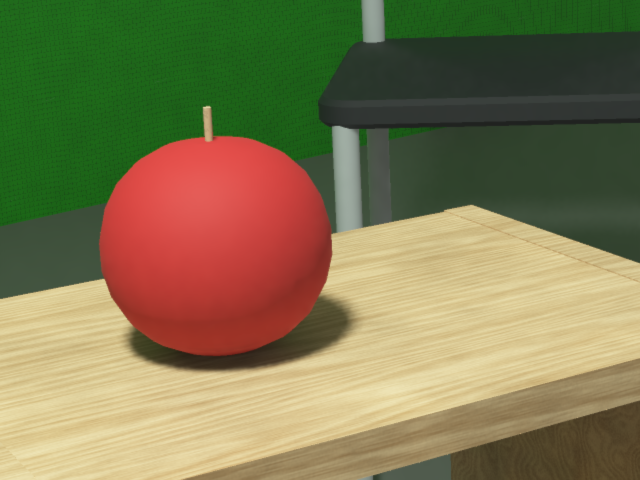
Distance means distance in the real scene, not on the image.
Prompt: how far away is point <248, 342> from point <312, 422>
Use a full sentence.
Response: Measured point to point, point <312, 422> and point <248, 342> are 4.7 cm apart.

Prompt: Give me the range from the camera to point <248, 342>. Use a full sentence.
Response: From the lens, point <248, 342> is about 47.2 cm away.

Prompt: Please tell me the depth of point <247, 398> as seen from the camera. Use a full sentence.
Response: From the viewpoint of this photo, point <247, 398> is 45.3 cm away.

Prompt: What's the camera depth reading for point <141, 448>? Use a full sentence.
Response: In this image, the depth of point <141, 448> is roughly 42.2 cm.

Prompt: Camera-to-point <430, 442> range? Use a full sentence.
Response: The z-distance from the camera to point <430, 442> is 43.8 cm.

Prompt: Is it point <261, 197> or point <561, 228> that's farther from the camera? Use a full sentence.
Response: When point <261, 197> and point <561, 228> are compared by camera distance, the farther is point <561, 228>.

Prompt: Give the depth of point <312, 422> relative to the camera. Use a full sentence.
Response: The camera depth at point <312, 422> is 43.3 cm.

